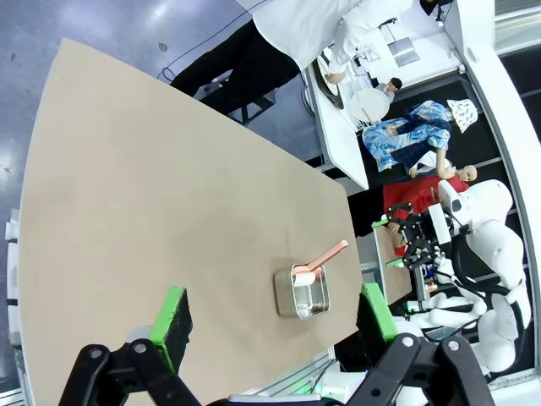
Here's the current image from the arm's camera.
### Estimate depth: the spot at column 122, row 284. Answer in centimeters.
37.6

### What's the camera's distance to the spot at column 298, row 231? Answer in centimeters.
84.7

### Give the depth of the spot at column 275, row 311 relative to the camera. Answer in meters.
0.655

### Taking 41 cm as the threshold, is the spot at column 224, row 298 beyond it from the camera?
Yes

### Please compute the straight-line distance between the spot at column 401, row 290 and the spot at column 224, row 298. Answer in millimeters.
2272

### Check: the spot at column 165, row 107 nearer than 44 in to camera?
Yes

